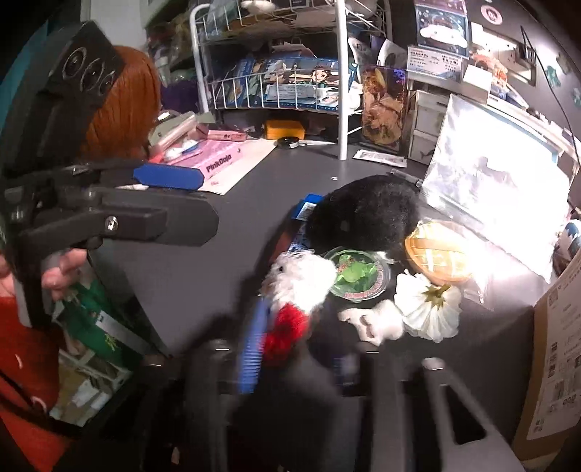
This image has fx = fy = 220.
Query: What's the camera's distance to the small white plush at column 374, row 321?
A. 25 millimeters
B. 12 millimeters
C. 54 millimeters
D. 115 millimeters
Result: D
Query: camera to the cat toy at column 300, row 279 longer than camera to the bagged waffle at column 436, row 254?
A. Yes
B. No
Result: B
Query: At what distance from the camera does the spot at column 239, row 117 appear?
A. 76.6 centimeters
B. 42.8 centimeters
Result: B
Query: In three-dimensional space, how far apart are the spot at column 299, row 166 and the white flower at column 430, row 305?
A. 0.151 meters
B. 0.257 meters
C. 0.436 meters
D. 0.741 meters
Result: B
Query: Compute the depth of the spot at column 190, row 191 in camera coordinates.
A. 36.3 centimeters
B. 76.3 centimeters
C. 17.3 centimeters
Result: C
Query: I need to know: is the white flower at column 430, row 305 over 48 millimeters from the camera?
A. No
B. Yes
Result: B
